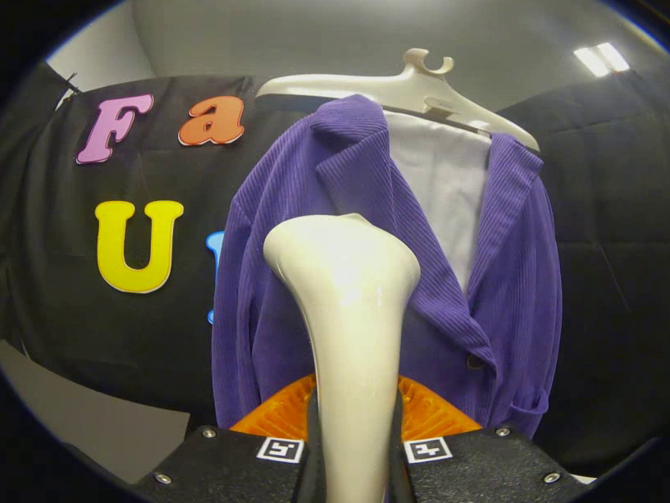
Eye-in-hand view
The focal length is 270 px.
**Question:** How far from the camera would you say the purple corduroy jacket at (262,302) is?
**Answer:** 7 inches.

**Question:** How far is the purple corduroy jacket at (262,302) away from the white shirt at (446,189)?
**Answer:** 8 inches.

**Question:** How far away does the white shirt at (446,189) sit from the point where this was shot?
**Answer:** 9 inches.

**Question:** I want to know how far the garment steamer at (348,345) is from the camera.
**Answer:** 4 inches.

